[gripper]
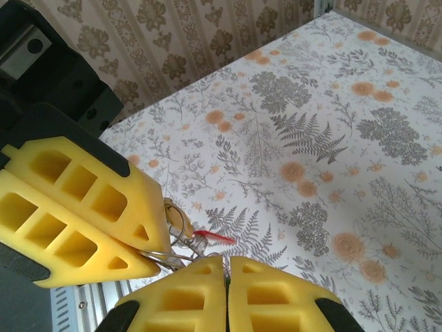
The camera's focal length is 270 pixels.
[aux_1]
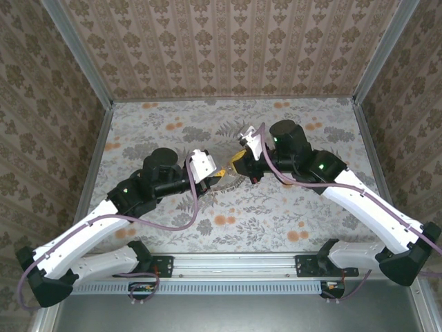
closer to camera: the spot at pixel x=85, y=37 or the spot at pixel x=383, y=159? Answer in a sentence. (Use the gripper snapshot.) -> Measured from the camera, the closer of the spot at pixel x=85, y=37 and the spot at pixel x=383, y=159 is the spot at pixel x=383, y=159.
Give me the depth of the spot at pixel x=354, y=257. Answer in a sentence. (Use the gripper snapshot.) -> The spot at pixel x=354, y=257 has a depth from the camera of 36.8 cm.
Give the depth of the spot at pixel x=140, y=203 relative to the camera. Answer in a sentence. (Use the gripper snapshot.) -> The estimated depth of the spot at pixel x=140, y=203 from the camera is 9.9 cm.
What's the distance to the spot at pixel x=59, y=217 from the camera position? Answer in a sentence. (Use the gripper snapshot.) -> The range from the camera to the spot at pixel x=59, y=217 is 9.1 cm.
